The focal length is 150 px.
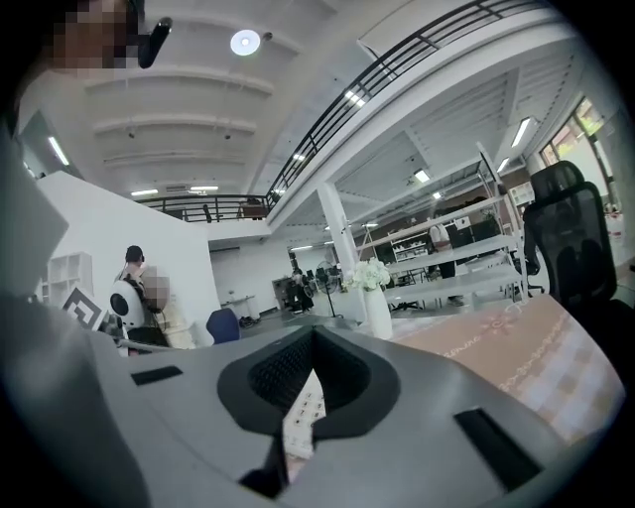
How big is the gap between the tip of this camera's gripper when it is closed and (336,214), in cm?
237.6

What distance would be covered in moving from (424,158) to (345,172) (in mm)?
1698

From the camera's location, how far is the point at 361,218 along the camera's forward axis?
224.6cm

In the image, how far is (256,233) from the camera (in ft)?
13.691

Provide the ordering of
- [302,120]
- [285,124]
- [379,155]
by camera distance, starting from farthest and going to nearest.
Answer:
[302,120], [285,124], [379,155]

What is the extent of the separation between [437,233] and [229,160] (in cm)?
737.7

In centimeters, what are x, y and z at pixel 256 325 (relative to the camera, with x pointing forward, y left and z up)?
(374.6, 164.4, -205.3)

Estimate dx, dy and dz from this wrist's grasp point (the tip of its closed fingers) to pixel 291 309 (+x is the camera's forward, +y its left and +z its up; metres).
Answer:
(4.833, 0.847, -1.922)

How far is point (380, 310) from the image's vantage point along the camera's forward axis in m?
0.454

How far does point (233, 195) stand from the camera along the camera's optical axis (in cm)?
413.0

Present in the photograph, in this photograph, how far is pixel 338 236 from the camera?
7.713ft

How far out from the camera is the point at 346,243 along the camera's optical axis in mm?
2288

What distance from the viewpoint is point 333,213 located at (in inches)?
93.36

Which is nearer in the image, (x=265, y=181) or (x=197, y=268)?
(x=197, y=268)

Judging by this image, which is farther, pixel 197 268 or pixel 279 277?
pixel 279 277

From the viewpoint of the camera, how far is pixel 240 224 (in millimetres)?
3960

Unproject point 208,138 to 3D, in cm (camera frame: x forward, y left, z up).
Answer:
(402.5, 394.2, 417.7)

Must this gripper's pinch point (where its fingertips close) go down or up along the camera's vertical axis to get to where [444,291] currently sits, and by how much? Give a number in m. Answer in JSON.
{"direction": "down", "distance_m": 0.421}

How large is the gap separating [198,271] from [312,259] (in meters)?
5.718

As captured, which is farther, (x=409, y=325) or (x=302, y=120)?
(x=302, y=120)

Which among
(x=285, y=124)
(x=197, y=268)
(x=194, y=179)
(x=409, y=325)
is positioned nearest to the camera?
(x=409, y=325)

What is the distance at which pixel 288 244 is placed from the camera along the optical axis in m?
6.246

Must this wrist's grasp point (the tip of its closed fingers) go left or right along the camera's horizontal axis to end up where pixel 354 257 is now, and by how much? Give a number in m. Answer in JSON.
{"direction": "right", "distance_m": 0.609}

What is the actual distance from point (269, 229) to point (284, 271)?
1.930 meters

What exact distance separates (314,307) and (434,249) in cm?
446.4

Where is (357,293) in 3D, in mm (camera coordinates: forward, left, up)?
(2240, -647, -645)

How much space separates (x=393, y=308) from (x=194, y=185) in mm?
9183
